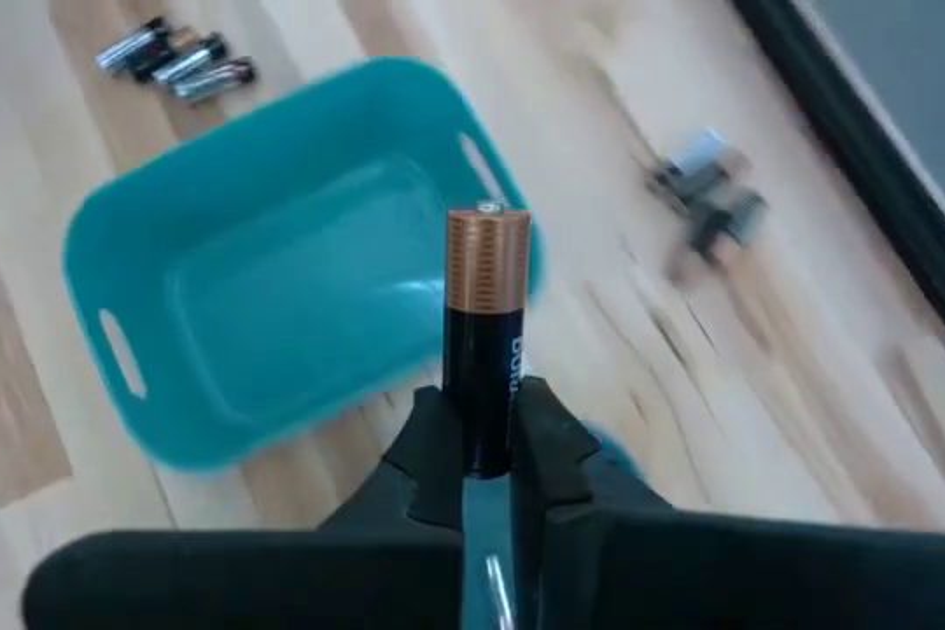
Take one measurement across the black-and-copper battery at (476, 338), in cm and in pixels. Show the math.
Physical span ≈ 1.3 cm
Edge pixels: (445, 338), (522, 340)
Span in pixels = sqrt((522 - 445)^2 + (340 - 338)^2) = 77 px
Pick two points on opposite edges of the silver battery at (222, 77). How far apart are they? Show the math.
Physical span ≈ 5.2 cm
Edge pixels: (176, 95), (253, 66)
Span in pixels = sqrt((253 - 176)^2 + (95 - 66)^2) = 82 px
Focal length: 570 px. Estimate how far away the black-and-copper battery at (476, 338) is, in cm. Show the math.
Distance = focal length * physical span / span in pixels = 570 * 1.3 / 77 = 9.6 cm
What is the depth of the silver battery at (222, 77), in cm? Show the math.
Distance = focal length * physical span / span in pixels = 570 * 5.2 / 82 = 36.1 cm
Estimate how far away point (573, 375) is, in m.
0.326
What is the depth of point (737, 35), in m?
0.360
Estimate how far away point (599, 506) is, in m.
0.064
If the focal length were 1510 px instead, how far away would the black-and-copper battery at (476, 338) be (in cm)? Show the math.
Distance = focal length * physical span / span in pixels = 1510 * 1.3 / 77 = 25.5 cm
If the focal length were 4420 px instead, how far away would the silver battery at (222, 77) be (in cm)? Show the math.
Distance = focal length * physical span / span in pixels = 4420 * 5.2 / 82 = 280.3 cm
